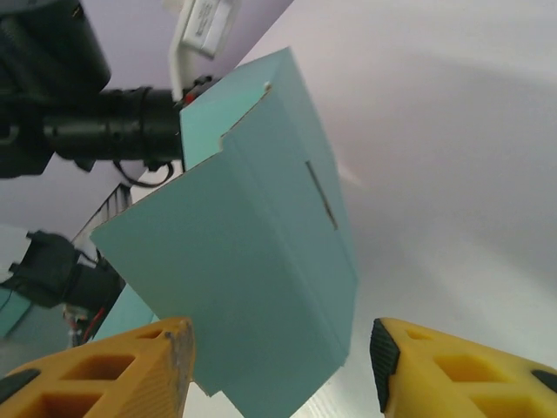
Measured from the camera, the raised panel seen at <252, 261> is 4.0 in away.
Measured point to point, the spot at <346, 57> and the raised panel seen at <252, 261> are 17.4 in apart.
Along the camera's viewing axis, the spot at <49, 180> is 33.6 in out.
distance from the spot at <452, 272> to the spot at <187, 352> is roughly 8.5 in
The camera sees the spot at <187, 352> at a depth of 3.5 in.
Seen from the camera, the spot at <456, 333> lies at a depth of 8.8 in.
